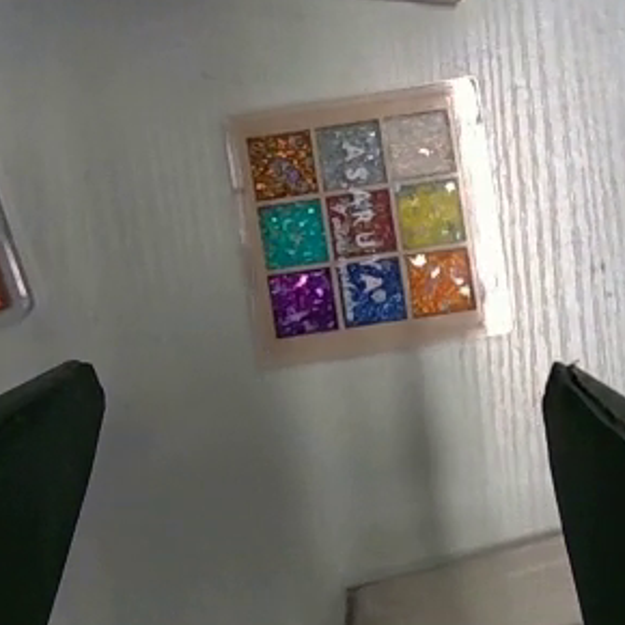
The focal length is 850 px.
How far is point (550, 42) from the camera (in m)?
0.237
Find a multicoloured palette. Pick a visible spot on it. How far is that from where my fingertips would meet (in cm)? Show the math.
Where the fingertips would meet: pixel (320, 384), depth ≈ 14.9 cm
Multicoloured palette: pixel (360, 220), depth ≈ 23.4 cm
Forward = object depth − fingertip depth = 23.4 − 14.9 = 8.5 cm
Right of the fingertips ≈ 0.8 cm
Down from the fingertips ≈ -3.6 cm
Distance = √(forward² + right² + down²) = √(8.5² + 0.8² + (-3.6)²) = 9.3 cm
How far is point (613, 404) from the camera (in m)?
0.124
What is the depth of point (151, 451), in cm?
24.1
